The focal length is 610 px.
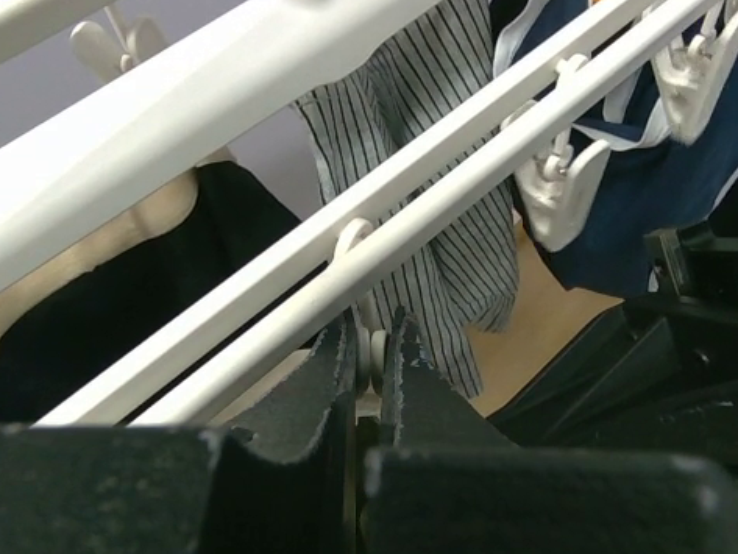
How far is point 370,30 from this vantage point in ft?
0.46

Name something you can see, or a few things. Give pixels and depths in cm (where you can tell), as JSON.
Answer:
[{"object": "navy garment", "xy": [660, 169]}, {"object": "black garment", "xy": [113, 312]}, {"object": "white clip", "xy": [367, 340], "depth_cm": 12.5}, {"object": "striped cloth", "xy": [470, 258]}]

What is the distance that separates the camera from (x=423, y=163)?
0.429ft

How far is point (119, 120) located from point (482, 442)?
0.10 metres

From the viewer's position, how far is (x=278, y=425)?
0.08 m

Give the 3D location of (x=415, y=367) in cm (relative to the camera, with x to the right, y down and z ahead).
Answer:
(0.8, 1.5, 10.5)

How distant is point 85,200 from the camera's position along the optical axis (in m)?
0.13

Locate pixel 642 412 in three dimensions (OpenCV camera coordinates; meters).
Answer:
(0.065, 0.032, 0.141)

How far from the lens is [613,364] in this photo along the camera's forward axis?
166 mm

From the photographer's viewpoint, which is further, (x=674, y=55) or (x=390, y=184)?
(x=674, y=55)

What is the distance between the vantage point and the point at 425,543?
3.1cm

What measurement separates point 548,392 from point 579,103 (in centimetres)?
8.6

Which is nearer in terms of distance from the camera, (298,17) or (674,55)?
(298,17)

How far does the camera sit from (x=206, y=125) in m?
0.13

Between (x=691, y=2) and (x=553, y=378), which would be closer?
(x=691, y=2)

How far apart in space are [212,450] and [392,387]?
6.2cm

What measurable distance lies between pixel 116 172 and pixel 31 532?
106 millimetres

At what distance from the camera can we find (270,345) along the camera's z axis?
11.5 centimetres
